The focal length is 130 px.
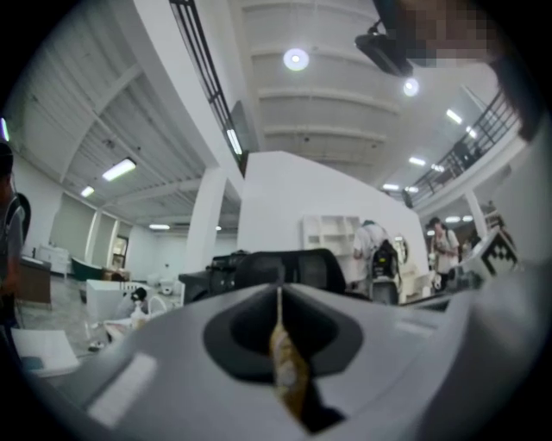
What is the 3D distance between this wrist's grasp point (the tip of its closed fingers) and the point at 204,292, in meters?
0.802

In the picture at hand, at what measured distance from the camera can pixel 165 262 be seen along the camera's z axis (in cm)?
409.6

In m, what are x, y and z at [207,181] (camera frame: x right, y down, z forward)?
(-0.910, -0.523, 1.548)

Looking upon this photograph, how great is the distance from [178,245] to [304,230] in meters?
4.914

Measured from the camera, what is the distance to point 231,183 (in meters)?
2.045

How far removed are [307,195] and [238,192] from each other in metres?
1.320

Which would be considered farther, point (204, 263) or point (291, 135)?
point (291, 135)

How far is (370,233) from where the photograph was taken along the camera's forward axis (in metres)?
1.201

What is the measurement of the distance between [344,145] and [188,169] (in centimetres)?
591.3

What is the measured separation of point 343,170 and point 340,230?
206.60 inches

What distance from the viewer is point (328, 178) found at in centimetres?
258.7

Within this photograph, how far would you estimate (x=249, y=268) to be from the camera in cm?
42.0

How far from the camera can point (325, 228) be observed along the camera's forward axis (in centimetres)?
212.7

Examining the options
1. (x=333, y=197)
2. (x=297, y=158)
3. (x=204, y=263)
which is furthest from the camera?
(x=297, y=158)

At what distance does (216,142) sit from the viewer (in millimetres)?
1465

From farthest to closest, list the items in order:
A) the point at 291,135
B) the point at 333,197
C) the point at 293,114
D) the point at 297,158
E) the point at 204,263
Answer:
1. the point at 291,135
2. the point at 293,114
3. the point at 297,158
4. the point at 333,197
5. the point at 204,263

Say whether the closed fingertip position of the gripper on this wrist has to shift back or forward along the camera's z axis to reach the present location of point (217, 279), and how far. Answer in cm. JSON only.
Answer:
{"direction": "forward", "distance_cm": 61.8}

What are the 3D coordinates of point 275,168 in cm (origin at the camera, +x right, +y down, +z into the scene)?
(-3.0, -117.0, 275.8)

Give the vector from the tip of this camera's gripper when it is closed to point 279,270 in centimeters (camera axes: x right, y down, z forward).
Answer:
(0.1, 10.2, 28.6)

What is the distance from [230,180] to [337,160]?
565.9 centimetres

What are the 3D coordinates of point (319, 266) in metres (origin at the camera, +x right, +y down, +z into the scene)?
(0.123, 0.132, 0.356)

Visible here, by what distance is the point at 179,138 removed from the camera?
1340 millimetres

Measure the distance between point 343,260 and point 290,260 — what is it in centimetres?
195.0

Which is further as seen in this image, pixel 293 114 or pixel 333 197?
pixel 293 114

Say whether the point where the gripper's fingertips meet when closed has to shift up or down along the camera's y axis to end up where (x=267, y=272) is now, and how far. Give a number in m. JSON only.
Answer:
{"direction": "down", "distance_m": 0.114}

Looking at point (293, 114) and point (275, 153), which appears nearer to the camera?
point (275, 153)

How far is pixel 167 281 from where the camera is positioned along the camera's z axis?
389.1 cm
